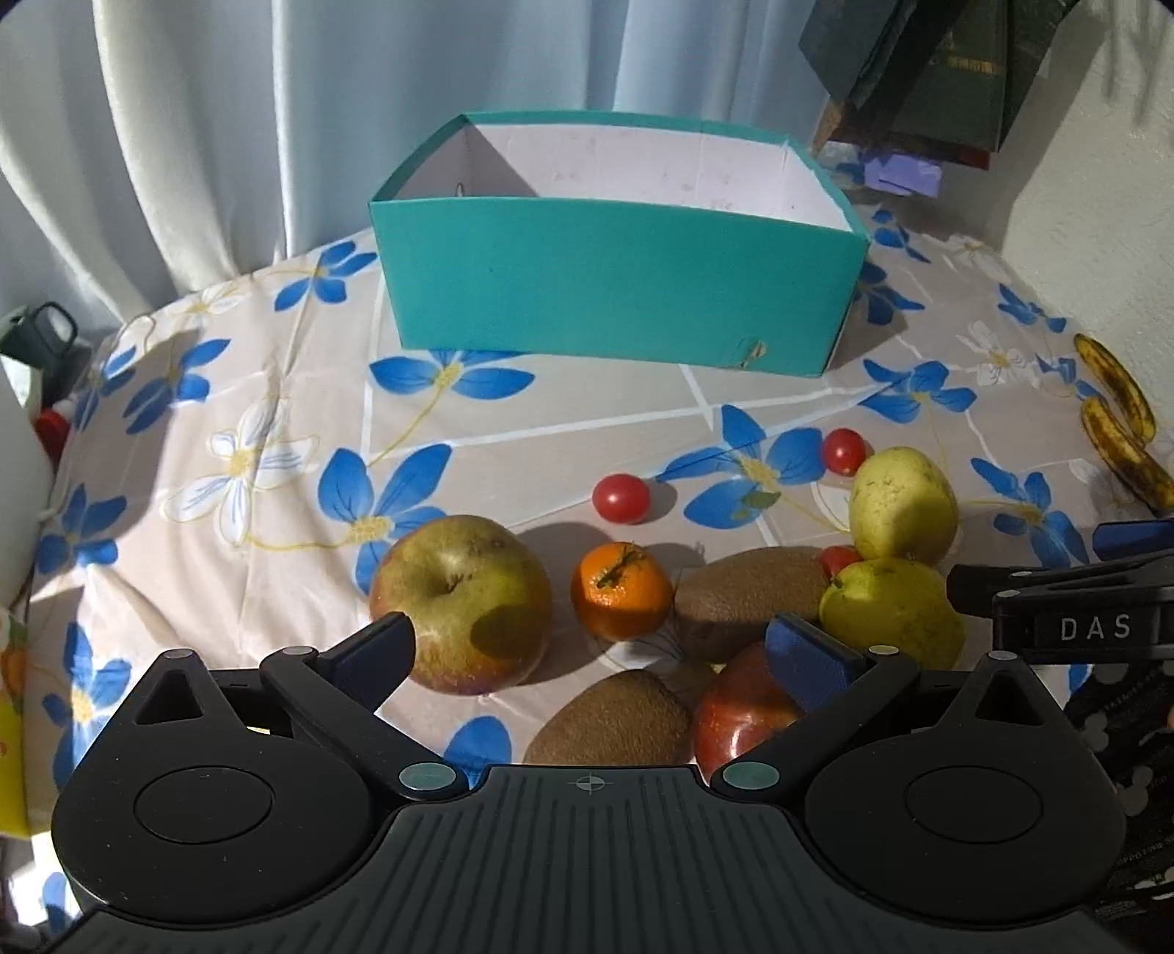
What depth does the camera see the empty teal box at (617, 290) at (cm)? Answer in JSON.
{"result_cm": 30.4}

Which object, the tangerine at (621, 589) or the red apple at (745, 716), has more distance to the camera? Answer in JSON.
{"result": "tangerine"}

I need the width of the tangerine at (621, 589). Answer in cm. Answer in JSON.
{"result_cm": 4.0}

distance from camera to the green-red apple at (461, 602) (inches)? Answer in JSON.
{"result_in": 7.1}

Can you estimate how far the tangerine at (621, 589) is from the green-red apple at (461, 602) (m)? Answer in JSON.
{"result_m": 0.064}

